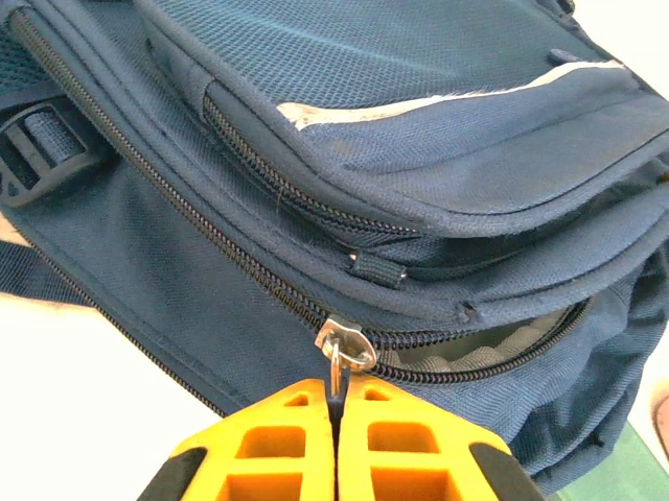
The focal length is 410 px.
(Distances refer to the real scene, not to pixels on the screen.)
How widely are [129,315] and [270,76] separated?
0.104m

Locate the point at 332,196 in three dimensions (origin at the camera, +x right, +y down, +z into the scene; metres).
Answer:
(0.000, -0.011, 0.087)

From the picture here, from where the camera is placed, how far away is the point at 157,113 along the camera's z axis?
3.85 inches

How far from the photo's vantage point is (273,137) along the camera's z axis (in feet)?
0.287

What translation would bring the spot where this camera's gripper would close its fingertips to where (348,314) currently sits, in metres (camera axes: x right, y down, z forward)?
(0.002, -0.020, 0.000)

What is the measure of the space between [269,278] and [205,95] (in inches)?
1.75

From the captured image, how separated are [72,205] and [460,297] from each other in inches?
6.03

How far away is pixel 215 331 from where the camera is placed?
0.148 m

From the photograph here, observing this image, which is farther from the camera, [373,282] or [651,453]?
[651,453]

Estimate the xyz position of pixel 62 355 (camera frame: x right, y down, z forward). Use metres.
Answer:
(-0.117, 0.046, 0.177)

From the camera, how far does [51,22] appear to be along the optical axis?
10.4 cm

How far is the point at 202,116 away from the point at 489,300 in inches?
3.18

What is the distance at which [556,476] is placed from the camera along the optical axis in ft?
0.730

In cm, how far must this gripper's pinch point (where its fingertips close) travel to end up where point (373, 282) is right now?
2.8

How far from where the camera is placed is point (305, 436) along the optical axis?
69mm

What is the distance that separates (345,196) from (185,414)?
0.494ft

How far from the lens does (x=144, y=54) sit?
0.344ft

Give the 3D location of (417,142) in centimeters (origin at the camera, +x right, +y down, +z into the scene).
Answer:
(2.4, -2.9, 11.1)

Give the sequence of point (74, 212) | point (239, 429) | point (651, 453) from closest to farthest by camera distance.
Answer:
point (239, 429) < point (74, 212) < point (651, 453)

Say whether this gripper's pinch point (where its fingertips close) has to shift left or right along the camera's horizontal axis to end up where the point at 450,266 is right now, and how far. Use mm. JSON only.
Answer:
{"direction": "right", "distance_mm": 29}

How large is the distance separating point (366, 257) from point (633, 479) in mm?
282

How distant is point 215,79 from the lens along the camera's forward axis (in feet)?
0.306

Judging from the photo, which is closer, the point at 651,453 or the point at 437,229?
the point at 437,229

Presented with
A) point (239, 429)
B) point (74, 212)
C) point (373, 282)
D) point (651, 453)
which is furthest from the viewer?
point (651, 453)

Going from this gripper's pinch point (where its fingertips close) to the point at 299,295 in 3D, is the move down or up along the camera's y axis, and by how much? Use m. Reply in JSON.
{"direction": "up", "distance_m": 0.024}

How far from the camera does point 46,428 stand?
0.549 feet
